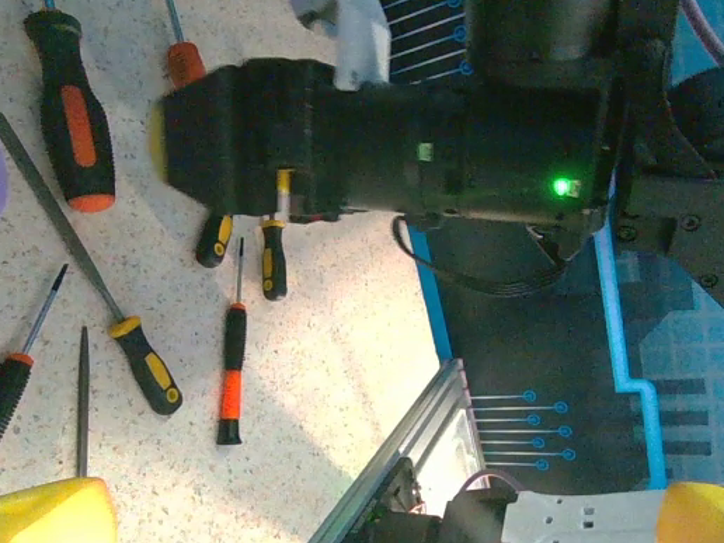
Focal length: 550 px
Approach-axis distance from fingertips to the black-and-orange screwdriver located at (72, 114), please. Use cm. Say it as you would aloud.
Twenty-one centimetres.
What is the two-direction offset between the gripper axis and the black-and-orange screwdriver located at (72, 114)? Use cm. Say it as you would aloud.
Fifteen centimetres left, then four centimetres up.
